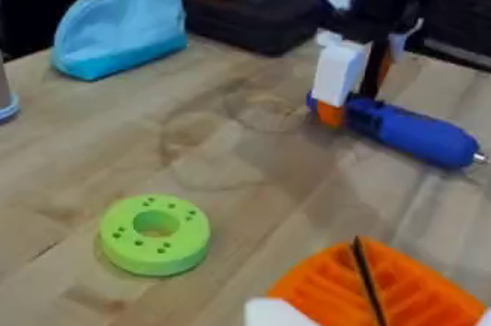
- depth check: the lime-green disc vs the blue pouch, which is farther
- the blue pouch
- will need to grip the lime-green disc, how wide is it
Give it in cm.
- 8.6cm
